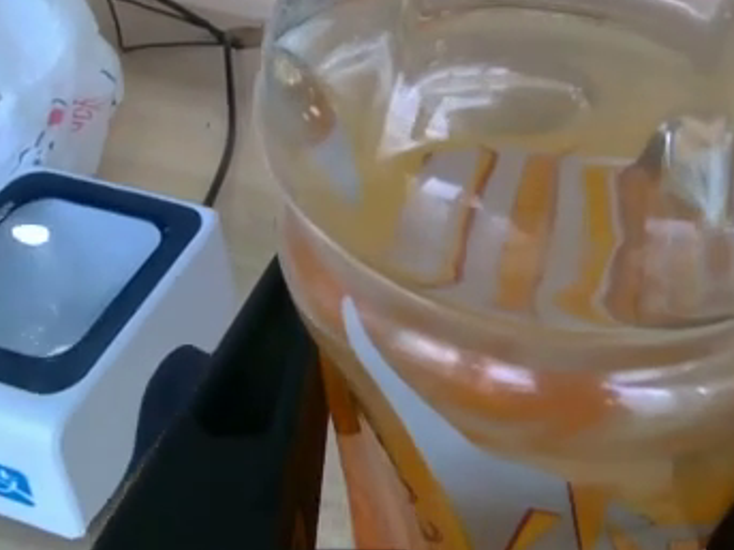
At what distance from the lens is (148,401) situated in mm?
270

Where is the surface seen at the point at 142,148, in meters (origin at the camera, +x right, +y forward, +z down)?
(-0.138, 0.454, -0.079)

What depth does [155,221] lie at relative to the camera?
0.938 feet

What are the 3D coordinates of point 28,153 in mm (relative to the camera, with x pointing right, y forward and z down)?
(-171, 378, -63)

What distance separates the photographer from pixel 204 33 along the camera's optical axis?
58.6 centimetres

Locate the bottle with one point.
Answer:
[578, 120]

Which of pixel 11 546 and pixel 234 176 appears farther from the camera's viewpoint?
pixel 234 176

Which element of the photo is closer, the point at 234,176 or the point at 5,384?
the point at 5,384

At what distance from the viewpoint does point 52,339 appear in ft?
0.819

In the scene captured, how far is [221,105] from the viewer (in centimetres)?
49.3

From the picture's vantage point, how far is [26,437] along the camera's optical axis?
0.746 ft

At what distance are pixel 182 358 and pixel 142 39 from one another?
1.226 ft

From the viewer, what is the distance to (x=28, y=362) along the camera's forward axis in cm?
24.2

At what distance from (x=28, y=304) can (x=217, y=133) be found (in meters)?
0.231

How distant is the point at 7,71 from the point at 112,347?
0.225 m

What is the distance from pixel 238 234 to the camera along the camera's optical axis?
389mm
